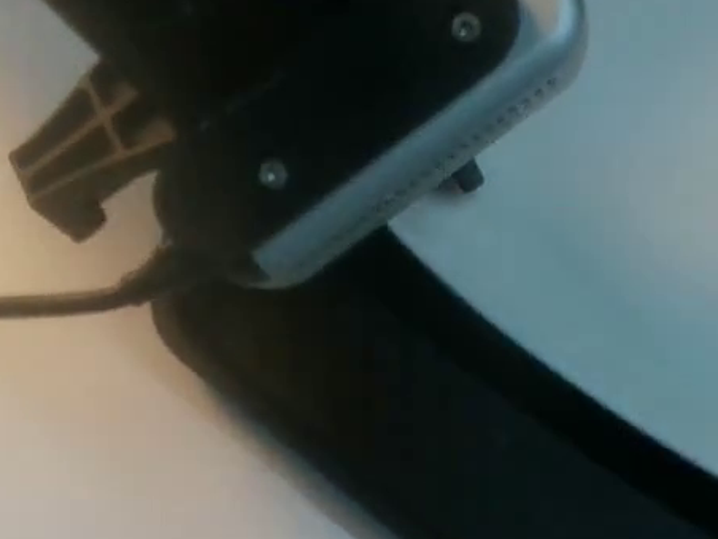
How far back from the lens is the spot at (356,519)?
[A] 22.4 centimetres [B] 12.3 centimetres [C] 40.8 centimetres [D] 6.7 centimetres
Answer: C
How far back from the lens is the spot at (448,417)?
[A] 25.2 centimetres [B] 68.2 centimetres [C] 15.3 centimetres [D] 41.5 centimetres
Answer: D
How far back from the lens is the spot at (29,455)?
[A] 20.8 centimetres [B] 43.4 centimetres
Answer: B
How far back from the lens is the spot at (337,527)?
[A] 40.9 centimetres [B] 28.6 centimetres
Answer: A
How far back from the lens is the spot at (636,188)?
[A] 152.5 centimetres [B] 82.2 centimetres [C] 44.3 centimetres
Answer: C
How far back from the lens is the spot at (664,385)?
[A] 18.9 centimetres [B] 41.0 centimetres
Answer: B
